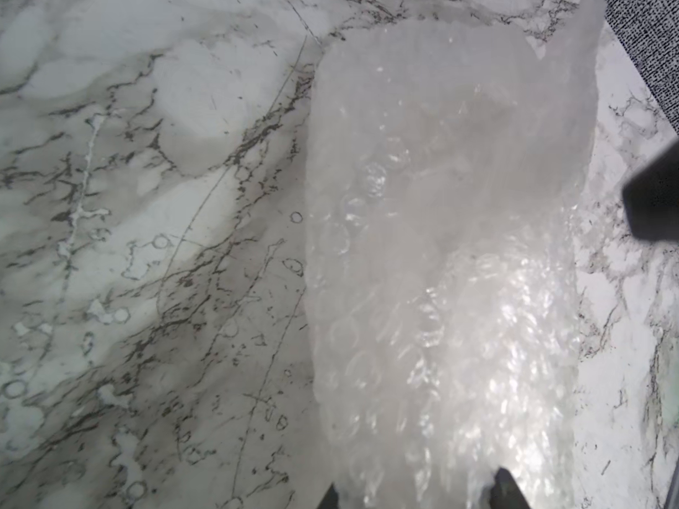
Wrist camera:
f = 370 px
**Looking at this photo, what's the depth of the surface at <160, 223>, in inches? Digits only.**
5.5

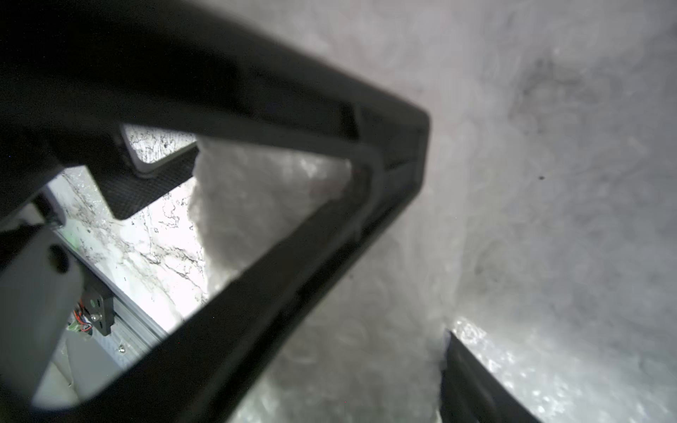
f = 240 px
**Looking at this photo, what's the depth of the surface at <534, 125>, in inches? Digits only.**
3.6

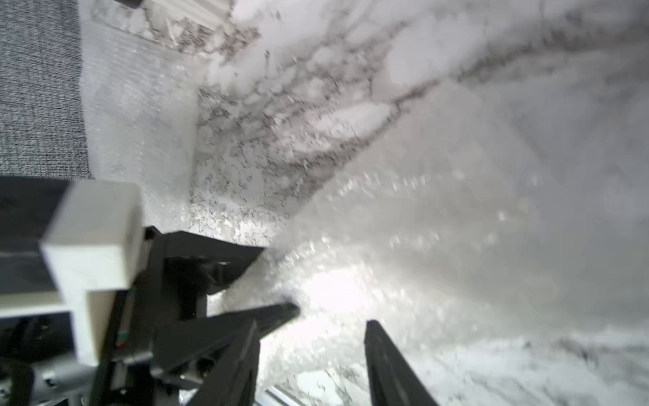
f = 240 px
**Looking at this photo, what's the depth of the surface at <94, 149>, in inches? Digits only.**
20.9

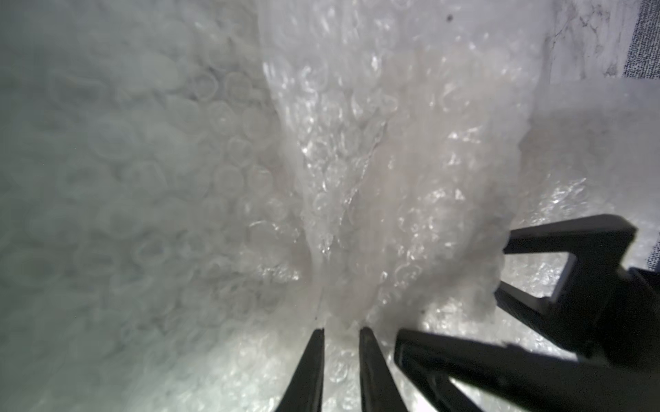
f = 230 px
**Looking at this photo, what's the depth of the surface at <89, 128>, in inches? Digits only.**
2.4

